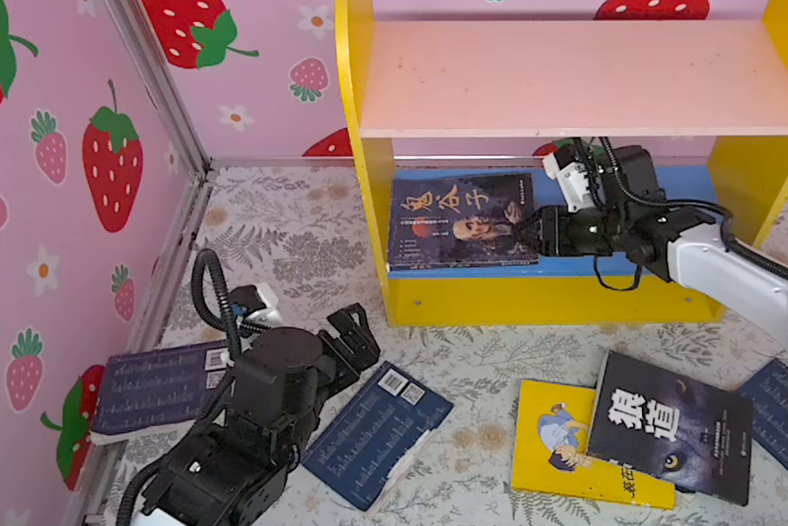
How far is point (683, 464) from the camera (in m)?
0.850
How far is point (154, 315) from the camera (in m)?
1.087
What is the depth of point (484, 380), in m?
0.962
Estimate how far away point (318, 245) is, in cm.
111.9
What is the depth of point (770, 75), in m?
0.771
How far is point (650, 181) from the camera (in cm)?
75.9
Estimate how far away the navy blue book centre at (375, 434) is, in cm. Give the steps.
Edges: (331, 485), (419, 383)
Real size ≈ 17.6 cm
Size in the image = √((419 − 331)² + (485 − 383)²) = 135 px
Focal length ≈ 660 px
Distance = focal length × real size ÷ size in the image = 660 × 17.6 ÷ 135 = 86.0 cm
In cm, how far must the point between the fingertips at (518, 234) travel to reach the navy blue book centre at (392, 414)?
30.8
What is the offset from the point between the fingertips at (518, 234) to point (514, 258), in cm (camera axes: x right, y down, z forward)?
-0.8, 3.3, -2.7
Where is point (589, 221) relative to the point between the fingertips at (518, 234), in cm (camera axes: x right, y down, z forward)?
8.2, -1.7, -10.5
